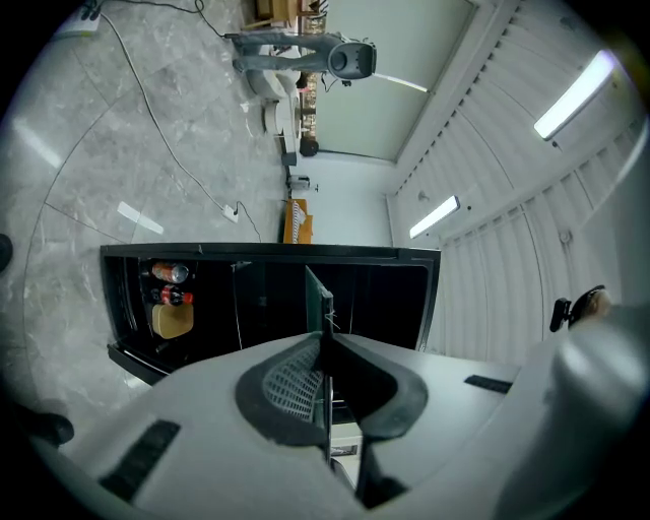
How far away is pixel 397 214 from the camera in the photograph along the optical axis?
11.915 feet

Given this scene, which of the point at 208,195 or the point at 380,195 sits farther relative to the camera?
the point at 380,195

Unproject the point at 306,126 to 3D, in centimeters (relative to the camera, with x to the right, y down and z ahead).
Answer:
(-34.0, -250.7, 235.3)

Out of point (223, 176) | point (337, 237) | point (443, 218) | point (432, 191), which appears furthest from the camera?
point (337, 237)

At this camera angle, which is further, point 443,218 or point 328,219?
point 328,219

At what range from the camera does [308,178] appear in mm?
3398

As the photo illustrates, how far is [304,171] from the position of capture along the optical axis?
3231 millimetres

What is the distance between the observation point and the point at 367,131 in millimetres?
2375

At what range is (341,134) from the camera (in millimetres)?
2506

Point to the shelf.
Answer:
(320, 304)

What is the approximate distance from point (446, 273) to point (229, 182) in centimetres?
305.7

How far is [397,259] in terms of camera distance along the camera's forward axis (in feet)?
0.897

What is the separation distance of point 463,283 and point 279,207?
10.991 feet

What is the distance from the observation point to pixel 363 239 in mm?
3555

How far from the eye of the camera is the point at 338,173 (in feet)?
10.744

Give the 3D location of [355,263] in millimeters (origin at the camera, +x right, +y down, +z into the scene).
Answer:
(55, 7, 264)

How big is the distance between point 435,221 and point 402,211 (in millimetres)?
1648

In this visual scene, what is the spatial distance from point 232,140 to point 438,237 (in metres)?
2.858
